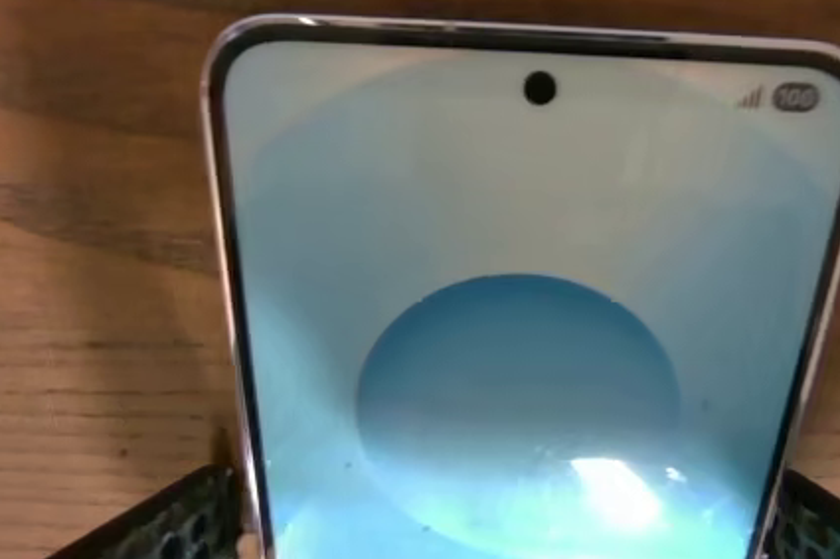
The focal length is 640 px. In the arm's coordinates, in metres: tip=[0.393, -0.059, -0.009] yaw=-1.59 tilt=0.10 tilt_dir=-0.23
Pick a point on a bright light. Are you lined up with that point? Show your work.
Bright light: at (621, 498)
Going straight down, the gripper lands at: (486, 506)
Offset right in the picture ≈ 0.017 m
Offset up in the picture ≈ 0.008 m
Picture right, in the arm's axes = (cos(yaw), sin(yaw)) = (cos(-1.59), sin(-1.59)) = (-0.019, -1.000)
Picture up, in the arm's axes = (-sin(yaw), cos(yaw)) = (1.000, -0.019)
Move = offset right × picture right + offset up × picture up = 0.017 × (-0.019, -1.000) + 0.008 × (1.000, -0.019) = (0.008, -0.017) m
New position = tip + move = (0.393, -0.059) + (0.008, -0.017) = (0.401, -0.076) m
Length of the move = √(0.008² + (-0.017)²) = 0.019 m
Lined up (within 0.02 m)? 0.019 < 0.02, so yes
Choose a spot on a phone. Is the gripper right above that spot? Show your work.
Phone: at (538, 206)
Going straight down, the gripper lands at: (486, 506)
Offset right in the picture ≈ 0.005 m
Offset up in the picture ≈ 0.048 m
Picture right, in the arm's axes = (cos(yaw), sin(yaw)) = (cos(-1.59), sin(-1.59)) = (-0.019, -1.000)
Picture up, in the arm's axes = (-sin(yaw), cos(yaw)) = (1.000, -0.019)
Move = offset right × picture right + offset up × picture up = 0.005 × (-0.019, -1.000) + 0.048 × (1.000, -0.019) = (0.048, -0.006) m
New position = tip + move = (0.393, -0.059) + (0.048, -0.006) = (0.441, -0.065) m
Length of the move = √(0.048² + (-0.006)²) = 0.048 m
Lined up (within 0.02 m)? 0.048 ≥ 0.02, so no
